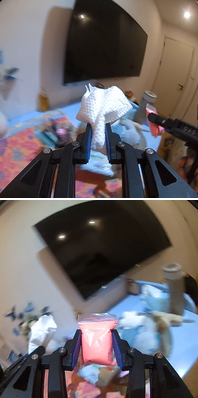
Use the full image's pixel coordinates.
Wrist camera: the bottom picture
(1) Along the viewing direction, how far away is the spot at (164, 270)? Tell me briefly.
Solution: The z-distance from the camera to the spot at (164, 270) is 238 millimetres.
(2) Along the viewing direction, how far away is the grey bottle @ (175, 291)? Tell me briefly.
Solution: The z-distance from the camera to the grey bottle @ (175, 291) is 234 millimetres.
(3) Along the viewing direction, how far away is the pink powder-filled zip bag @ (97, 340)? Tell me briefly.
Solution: The z-distance from the camera to the pink powder-filled zip bag @ (97, 340) is 101 millimetres.
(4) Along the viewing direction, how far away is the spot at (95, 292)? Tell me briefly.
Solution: The z-distance from the camera to the spot at (95, 292) is 495 millimetres.
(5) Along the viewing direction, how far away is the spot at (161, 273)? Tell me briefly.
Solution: The z-distance from the camera to the spot at (161, 273) is 737 millimetres.
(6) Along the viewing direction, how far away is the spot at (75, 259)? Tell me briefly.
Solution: The z-distance from the camera to the spot at (75, 259) is 429 millimetres.
